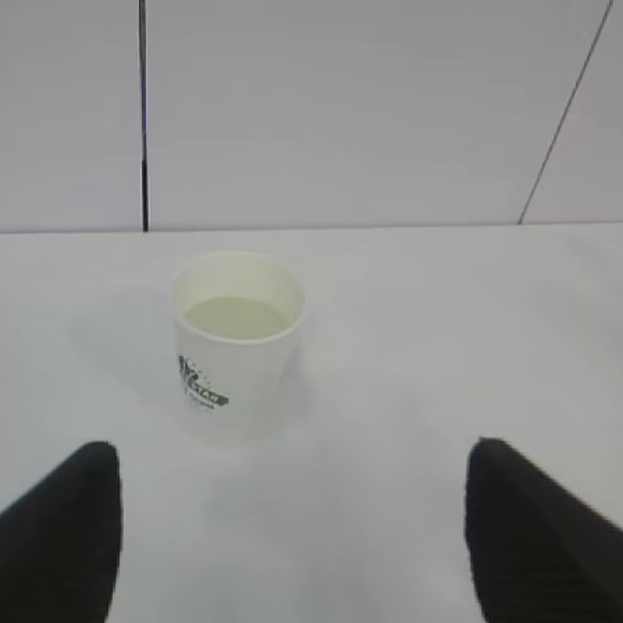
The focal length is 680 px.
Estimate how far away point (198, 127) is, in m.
0.573
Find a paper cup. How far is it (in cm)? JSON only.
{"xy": [237, 302], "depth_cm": 41.6}
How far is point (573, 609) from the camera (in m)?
0.081
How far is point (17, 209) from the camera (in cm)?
57.3
